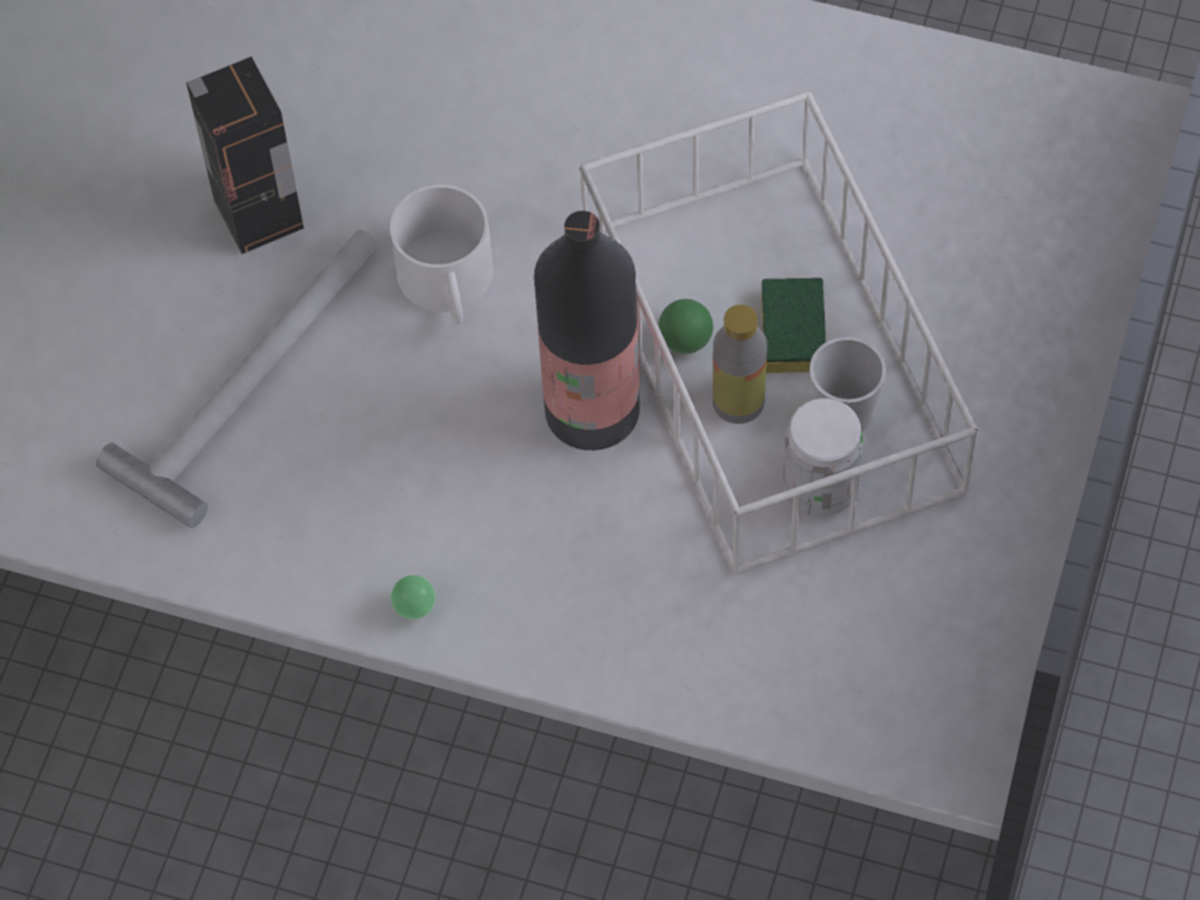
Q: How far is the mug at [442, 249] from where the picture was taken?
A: 3.05 m
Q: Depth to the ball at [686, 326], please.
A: 2.95 m
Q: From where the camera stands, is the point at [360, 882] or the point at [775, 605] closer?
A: The point at [775, 605]
